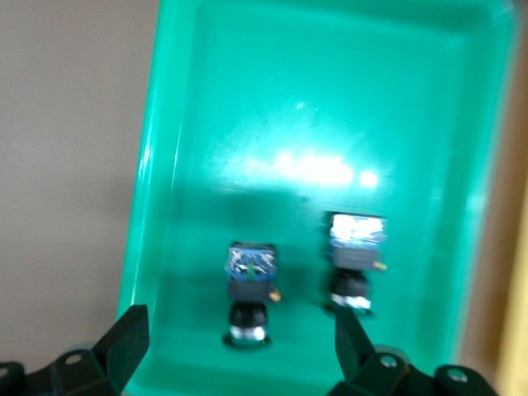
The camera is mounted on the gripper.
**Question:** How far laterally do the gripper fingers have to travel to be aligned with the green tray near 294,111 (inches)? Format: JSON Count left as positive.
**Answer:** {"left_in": -1.3}

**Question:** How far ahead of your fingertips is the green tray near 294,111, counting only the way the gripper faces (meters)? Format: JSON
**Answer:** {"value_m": 0.106}

